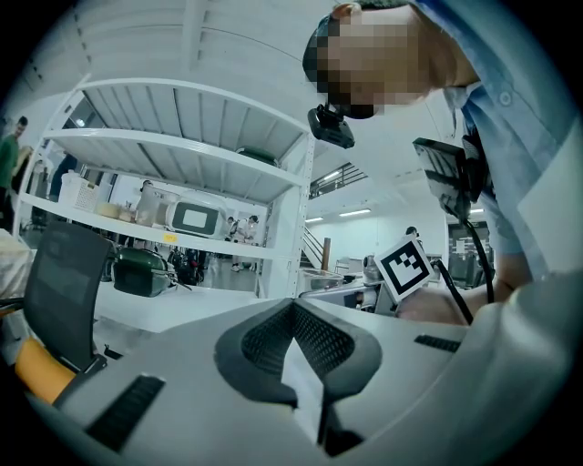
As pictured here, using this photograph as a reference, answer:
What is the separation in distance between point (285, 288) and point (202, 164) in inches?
33.38

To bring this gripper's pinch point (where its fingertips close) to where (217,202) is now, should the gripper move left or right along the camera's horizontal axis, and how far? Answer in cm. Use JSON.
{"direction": "left", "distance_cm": 40.8}

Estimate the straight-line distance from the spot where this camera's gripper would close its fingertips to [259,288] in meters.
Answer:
1.108

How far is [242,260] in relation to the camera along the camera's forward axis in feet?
12.603

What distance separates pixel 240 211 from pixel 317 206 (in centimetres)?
316.2

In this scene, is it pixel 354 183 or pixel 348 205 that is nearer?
pixel 354 183

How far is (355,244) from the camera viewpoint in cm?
414.5

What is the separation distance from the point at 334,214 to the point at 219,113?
15.780ft

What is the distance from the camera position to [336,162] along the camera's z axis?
3714 millimetres

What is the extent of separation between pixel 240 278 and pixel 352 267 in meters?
3.168

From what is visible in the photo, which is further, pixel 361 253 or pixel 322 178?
pixel 322 178

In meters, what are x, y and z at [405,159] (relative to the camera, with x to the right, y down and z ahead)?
(2.047, -1.319, 1.864)

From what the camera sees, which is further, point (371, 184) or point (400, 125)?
point (371, 184)

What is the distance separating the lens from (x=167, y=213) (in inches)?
22.06

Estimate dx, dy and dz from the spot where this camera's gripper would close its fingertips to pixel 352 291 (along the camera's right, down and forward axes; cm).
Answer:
(7.2, 2.4, 5.5)

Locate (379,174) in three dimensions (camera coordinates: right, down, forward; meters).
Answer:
(1.660, -1.115, 2.222)

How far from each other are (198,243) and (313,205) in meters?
4.839

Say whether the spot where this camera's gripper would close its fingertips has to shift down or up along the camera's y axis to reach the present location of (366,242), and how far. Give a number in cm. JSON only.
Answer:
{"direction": "down", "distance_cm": 23.7}

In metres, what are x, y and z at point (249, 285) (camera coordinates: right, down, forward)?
(-0.806, 0.999, 2.457)

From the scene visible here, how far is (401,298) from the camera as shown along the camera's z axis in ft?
0.421

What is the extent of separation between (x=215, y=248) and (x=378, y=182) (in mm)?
2989

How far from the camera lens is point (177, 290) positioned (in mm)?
720

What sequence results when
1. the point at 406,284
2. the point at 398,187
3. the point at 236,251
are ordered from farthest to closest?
1. the point at 398,187
2. the point at 236,251
3. the point at 406,284

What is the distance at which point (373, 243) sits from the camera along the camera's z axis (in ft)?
12.079

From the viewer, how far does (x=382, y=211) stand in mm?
3623

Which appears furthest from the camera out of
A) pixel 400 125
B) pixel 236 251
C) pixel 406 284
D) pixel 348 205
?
pixel 348 205

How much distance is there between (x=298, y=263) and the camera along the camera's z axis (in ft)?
2.313
